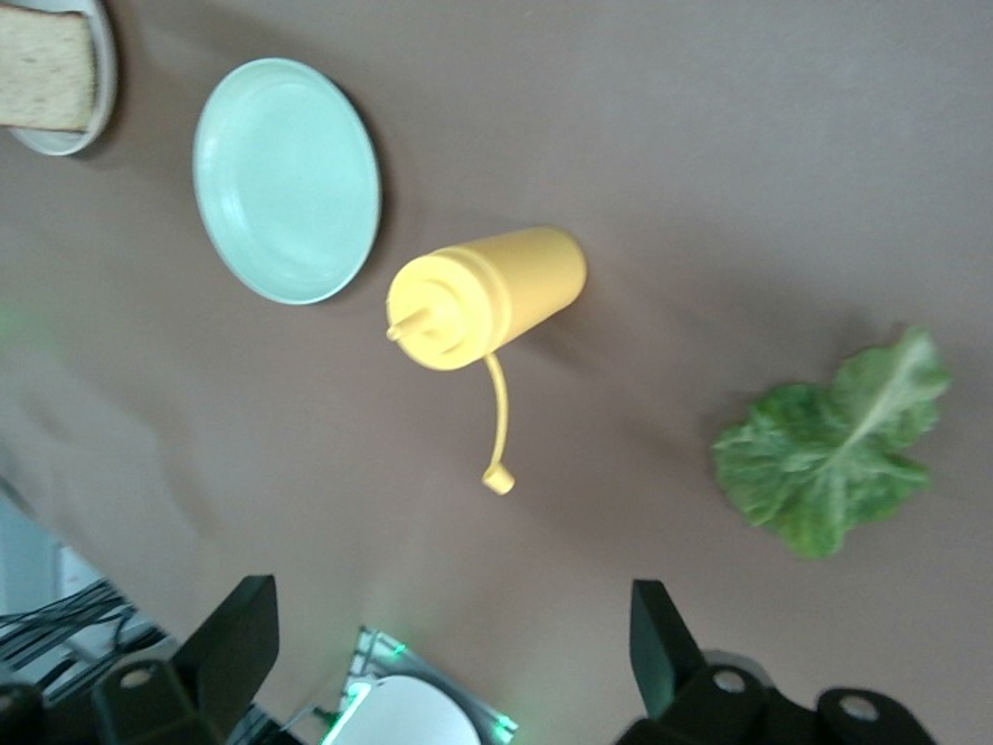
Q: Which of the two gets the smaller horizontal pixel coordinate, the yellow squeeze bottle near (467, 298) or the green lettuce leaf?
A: The yellow squeeze bottle
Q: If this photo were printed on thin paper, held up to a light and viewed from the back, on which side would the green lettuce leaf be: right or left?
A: Left
